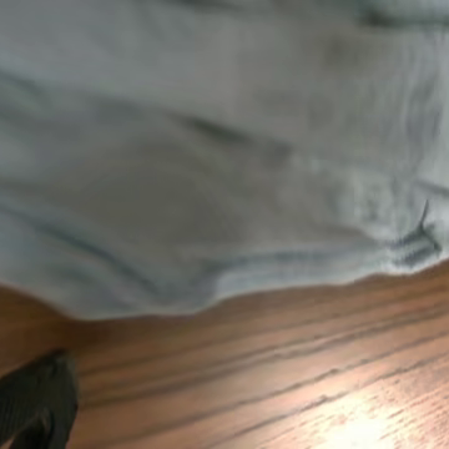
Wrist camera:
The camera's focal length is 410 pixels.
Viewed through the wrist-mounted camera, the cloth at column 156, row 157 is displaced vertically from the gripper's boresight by 3.3 cm up.
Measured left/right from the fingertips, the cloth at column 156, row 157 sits 3.9 cm left.
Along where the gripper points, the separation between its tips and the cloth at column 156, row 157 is 6.0 cm.
